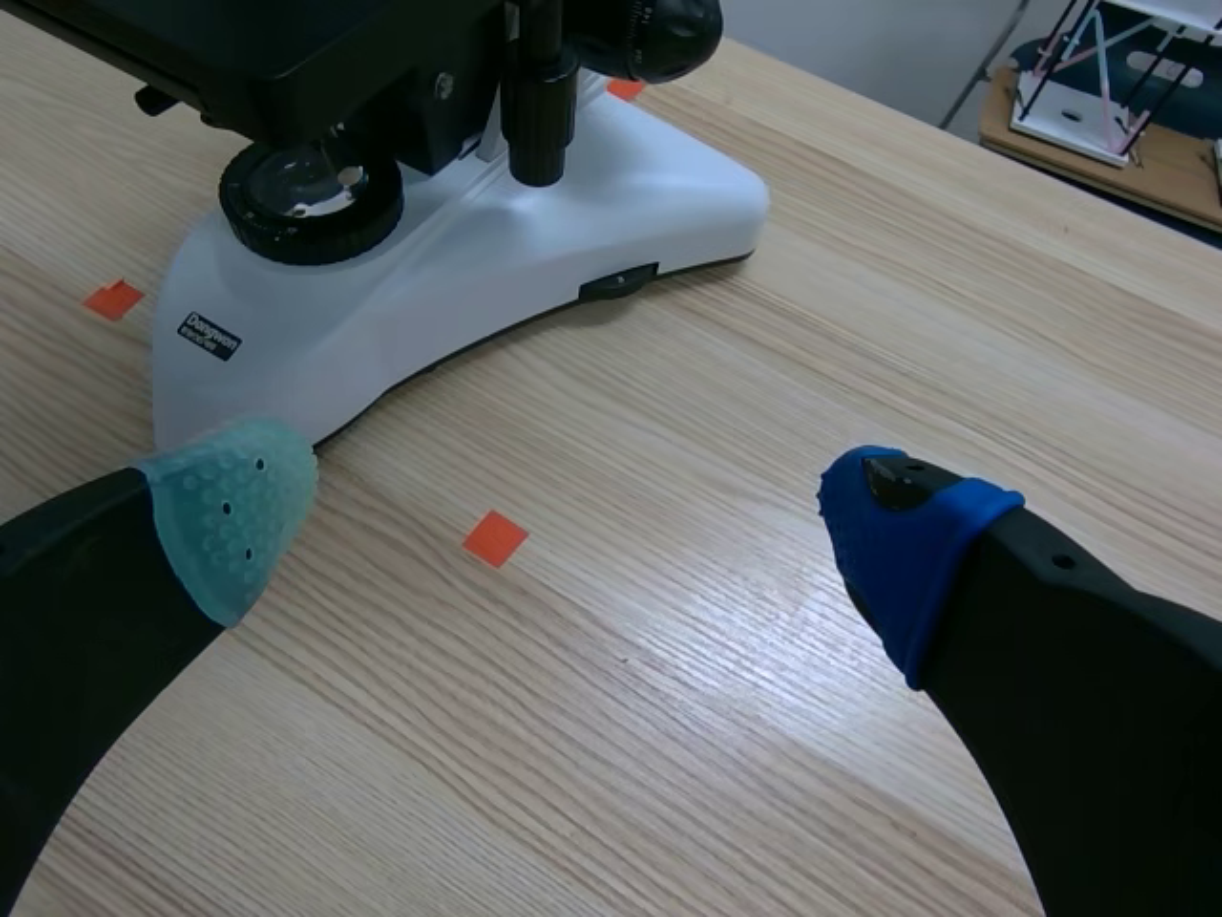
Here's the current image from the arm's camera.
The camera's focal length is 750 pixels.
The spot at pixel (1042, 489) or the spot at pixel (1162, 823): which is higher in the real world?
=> the spot at pixel (1162, 823)
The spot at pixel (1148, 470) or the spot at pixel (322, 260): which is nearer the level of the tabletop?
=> the spot at pixel (1148, 470)
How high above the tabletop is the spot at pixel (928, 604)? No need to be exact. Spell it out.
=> twenty centimetres
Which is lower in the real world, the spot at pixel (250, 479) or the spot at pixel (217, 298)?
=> the spot at pixel (217, 298)
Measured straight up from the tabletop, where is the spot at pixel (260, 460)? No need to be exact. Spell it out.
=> nineteen centimetres
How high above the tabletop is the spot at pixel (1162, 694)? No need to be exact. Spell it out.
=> twenty-two centimetres
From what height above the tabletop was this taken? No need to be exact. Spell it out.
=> twenty-nine centimetres
